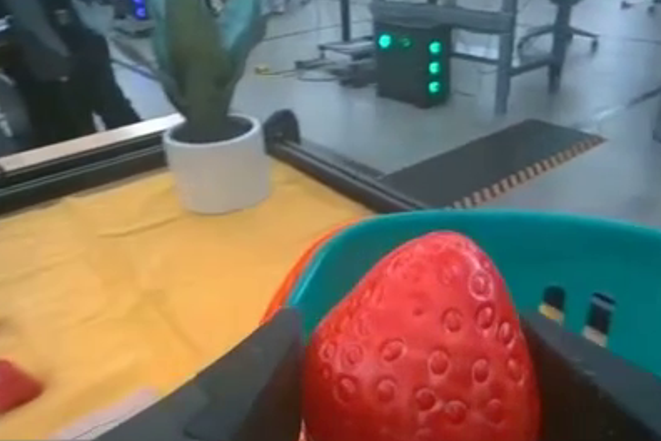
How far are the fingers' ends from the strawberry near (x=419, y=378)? 2.1 cm
